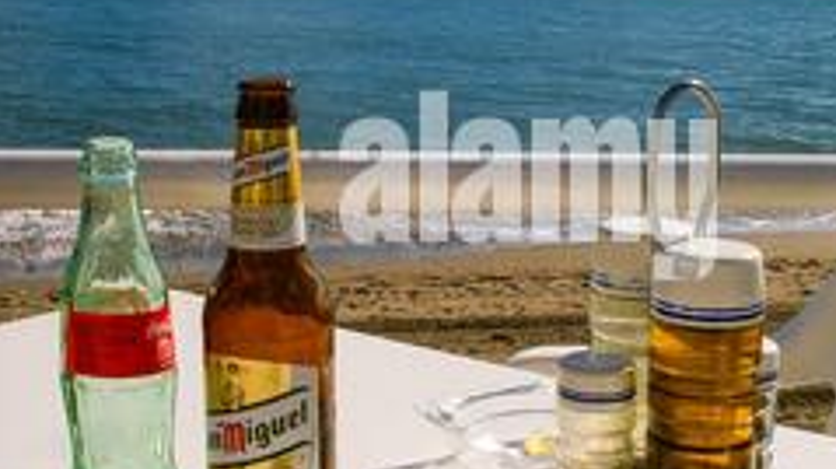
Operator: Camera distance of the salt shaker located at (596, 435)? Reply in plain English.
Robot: Around 867 mm.
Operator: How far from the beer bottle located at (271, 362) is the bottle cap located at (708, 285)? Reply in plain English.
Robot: That's roughly 205 mm.
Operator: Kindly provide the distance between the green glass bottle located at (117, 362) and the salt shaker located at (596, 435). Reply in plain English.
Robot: Estimated: 233 mm.
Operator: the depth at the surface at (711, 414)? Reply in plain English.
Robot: It's roughly 838 mm from the lens.
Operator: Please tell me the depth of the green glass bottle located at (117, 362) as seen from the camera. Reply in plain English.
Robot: About 918 mm.
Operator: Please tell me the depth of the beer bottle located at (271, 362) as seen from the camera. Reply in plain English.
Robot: About 879 mm from the camera.
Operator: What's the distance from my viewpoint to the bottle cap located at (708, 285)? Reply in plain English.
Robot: About 822 mm.
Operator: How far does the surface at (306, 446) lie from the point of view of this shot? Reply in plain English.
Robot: That's 878 mm.
